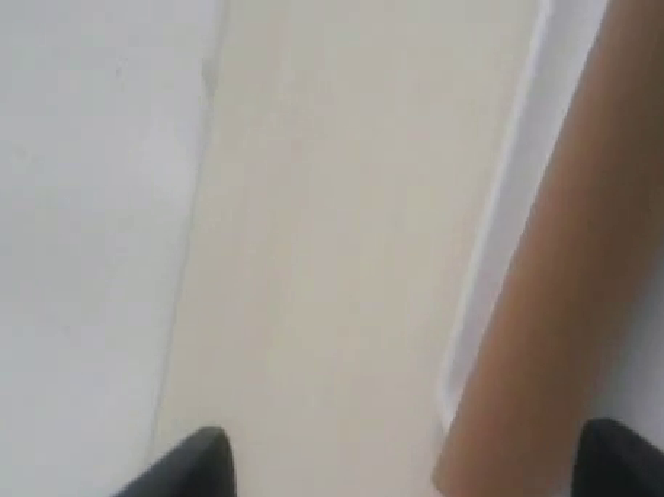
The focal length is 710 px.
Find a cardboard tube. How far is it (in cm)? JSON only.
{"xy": [663, 58], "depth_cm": 24.9}
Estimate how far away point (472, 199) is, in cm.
35.4
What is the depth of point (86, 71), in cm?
43.2
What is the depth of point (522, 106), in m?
0.34
